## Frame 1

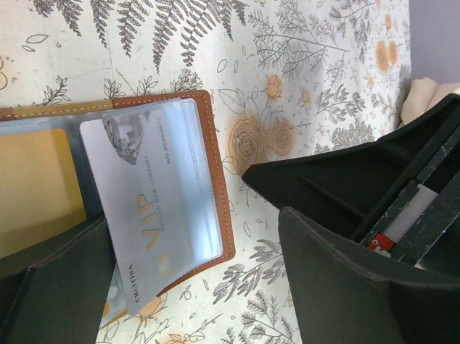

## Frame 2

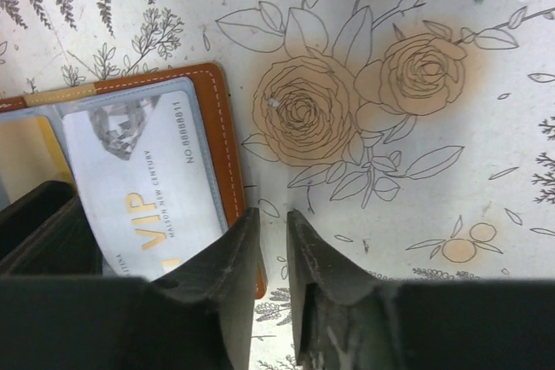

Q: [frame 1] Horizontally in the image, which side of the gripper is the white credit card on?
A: left
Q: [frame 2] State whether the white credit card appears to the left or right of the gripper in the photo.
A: left
